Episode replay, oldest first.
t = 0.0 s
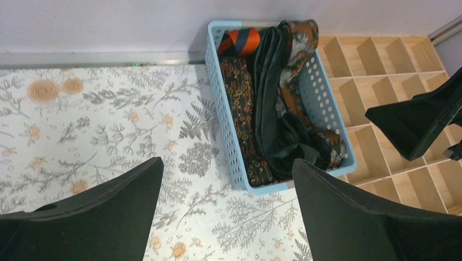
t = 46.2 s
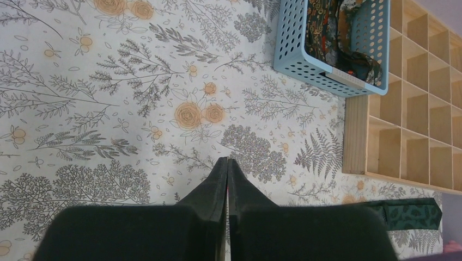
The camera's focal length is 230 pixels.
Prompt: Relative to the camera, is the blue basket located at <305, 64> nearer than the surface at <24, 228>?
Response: no

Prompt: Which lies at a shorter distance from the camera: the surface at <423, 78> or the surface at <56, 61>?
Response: the surface at <56, 61>

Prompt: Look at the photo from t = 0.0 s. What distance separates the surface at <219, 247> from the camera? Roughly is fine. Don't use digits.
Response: three hundred seventy millimetres

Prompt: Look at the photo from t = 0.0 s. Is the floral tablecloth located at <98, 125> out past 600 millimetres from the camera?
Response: no

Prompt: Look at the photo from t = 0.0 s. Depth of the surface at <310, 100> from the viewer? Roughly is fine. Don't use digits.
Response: four hundred seventy-three millimetres

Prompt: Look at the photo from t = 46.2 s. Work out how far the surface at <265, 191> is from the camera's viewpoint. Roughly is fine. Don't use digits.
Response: three hundred eighty-four millimetres

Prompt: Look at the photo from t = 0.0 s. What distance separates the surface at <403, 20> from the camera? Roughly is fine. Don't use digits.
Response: five hundred forty-eight millimetres

